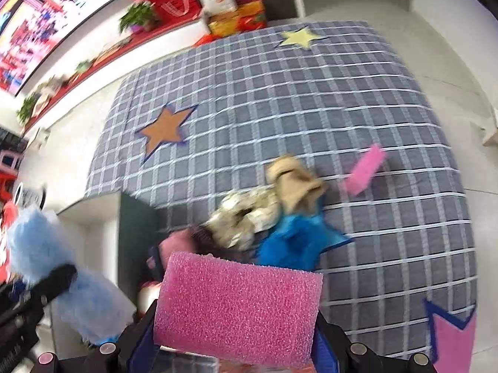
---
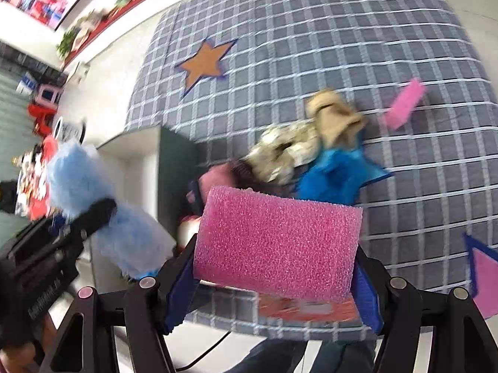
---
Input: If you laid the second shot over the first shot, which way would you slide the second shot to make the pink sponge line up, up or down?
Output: down
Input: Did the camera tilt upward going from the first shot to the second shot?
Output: no
